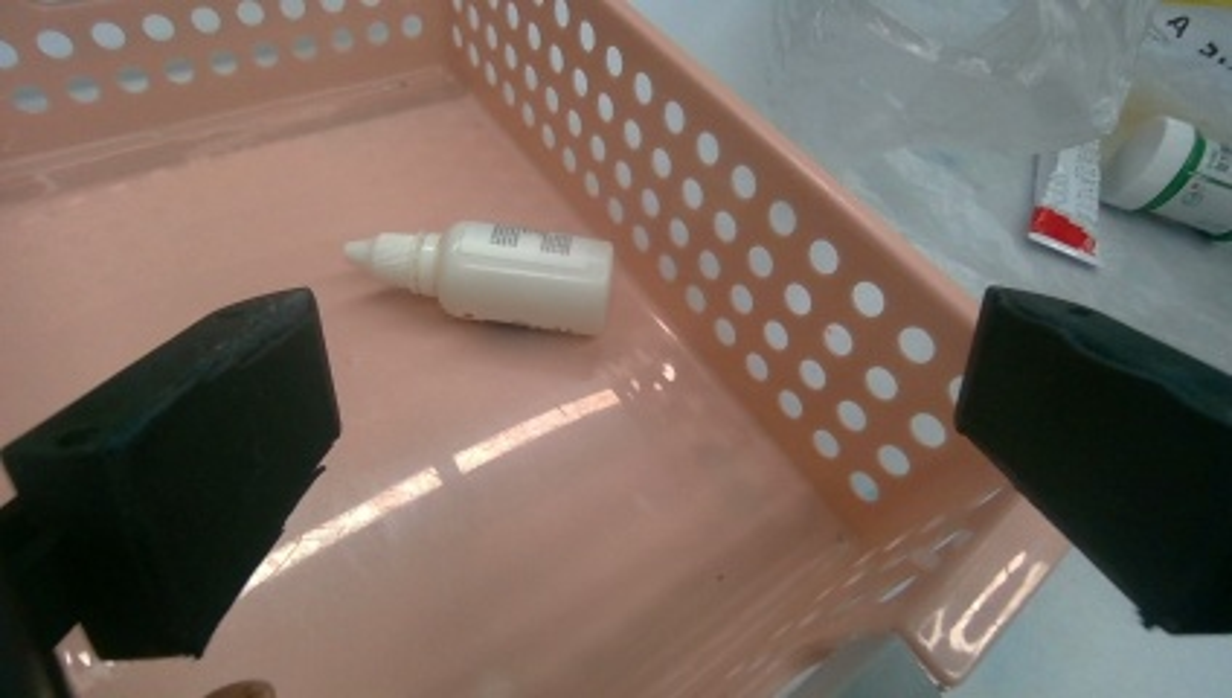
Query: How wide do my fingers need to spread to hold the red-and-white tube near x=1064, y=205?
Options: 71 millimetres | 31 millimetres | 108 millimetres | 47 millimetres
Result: 31 millimetres
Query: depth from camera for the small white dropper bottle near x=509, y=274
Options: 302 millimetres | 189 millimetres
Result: 189 millimetres
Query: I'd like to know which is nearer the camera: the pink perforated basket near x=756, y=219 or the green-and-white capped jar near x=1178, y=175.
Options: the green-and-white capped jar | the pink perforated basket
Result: the pink perforated basket
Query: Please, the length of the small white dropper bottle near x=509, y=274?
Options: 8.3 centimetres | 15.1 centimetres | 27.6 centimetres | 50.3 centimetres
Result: 8.3 centimetres
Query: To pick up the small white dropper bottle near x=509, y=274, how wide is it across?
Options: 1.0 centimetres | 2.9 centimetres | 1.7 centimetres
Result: 2.9 centimetres
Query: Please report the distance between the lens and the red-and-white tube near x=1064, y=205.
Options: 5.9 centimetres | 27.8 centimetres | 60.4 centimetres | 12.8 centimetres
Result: 27.8 centimetres
